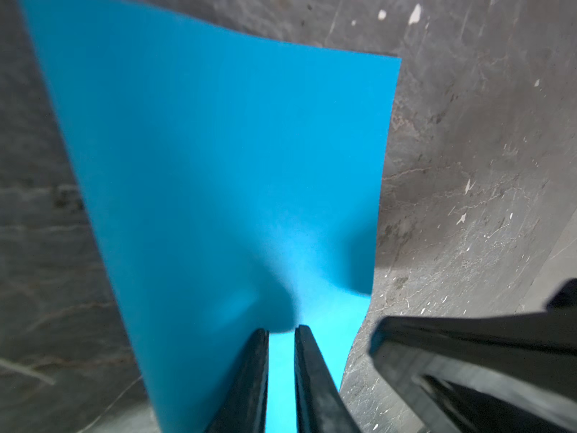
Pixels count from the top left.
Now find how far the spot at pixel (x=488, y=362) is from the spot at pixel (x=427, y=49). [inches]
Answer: 3.9 inches.
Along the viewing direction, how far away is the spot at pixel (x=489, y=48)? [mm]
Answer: 110 millimeters.
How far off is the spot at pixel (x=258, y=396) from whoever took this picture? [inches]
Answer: 2.8 inches.
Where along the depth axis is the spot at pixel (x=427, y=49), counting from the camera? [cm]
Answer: 8.9 centimeters.
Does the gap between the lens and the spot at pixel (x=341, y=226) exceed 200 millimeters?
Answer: No.
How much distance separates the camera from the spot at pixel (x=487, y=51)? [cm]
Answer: 11.0 centimeters.
